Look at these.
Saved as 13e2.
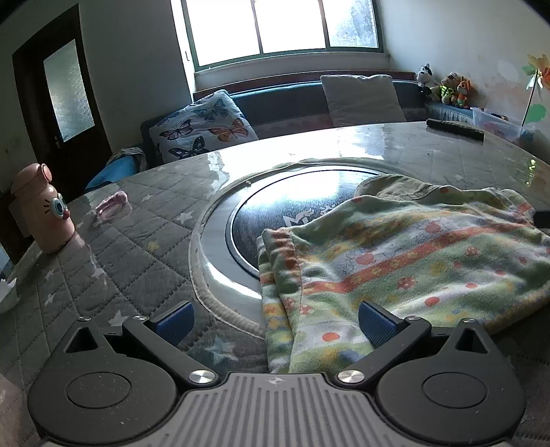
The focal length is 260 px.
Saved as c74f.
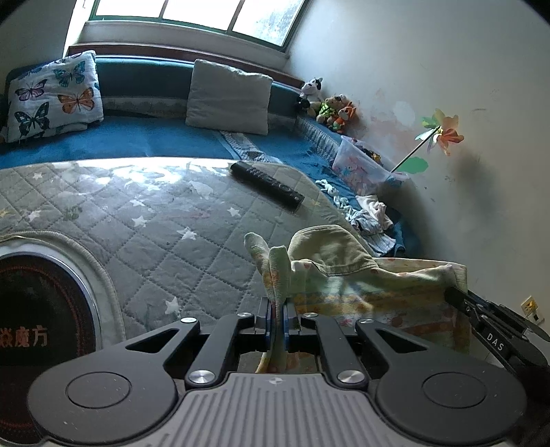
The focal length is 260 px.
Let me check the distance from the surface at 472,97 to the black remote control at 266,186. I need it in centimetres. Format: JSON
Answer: {"result_cm": 142.9}
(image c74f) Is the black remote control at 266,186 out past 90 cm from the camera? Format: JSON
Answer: {"result": false}
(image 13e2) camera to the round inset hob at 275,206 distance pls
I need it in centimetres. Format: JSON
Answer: {"result_cm": 30.1}
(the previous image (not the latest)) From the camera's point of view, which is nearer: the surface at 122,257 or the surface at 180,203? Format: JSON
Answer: {"result": "surface at 122,257"}
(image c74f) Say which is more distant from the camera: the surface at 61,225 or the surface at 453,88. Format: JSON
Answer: {"result": "surface at 453,88"}
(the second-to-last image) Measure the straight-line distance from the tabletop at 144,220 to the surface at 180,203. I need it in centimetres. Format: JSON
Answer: {"result_cm": 5.9}
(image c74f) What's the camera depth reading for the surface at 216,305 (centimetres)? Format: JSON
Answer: {"result_cm": 27.8}
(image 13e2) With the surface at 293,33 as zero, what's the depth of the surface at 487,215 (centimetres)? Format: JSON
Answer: {"result_cm": -178.0}
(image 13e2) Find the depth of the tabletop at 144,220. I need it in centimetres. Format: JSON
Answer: {"result_cm": 32.5}
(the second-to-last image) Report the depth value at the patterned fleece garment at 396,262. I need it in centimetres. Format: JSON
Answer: {"result_cm": 17.4}
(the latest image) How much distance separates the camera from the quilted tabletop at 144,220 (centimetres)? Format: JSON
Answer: {"result_cm": 32.7}
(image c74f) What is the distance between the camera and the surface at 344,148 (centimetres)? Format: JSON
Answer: {"result_cm": 147.5}
